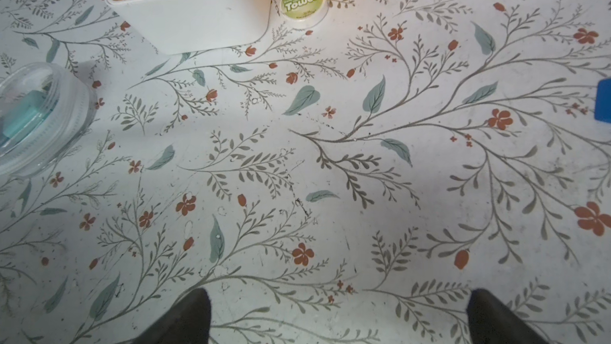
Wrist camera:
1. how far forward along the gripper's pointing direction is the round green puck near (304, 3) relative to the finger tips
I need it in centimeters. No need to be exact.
22 cm
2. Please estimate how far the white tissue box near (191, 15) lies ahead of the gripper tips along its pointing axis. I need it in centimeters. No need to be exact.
19 cm
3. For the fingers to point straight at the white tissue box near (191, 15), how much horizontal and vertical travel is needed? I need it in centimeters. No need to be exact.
left: 13 cm; up: 8 cm
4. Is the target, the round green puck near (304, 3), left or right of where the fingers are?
left
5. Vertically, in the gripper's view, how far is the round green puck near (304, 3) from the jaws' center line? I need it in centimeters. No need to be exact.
up: 9 cm
